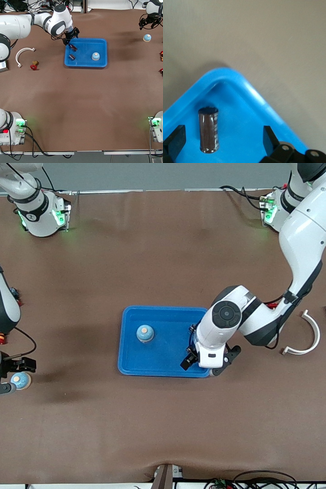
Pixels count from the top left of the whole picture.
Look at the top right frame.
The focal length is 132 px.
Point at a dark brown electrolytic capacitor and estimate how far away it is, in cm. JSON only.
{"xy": [208, 129], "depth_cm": 18.8}
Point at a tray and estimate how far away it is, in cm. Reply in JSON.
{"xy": [174, 117], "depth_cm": 16.9}
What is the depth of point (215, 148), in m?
0.197
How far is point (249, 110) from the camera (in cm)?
21.4
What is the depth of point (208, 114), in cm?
18.7
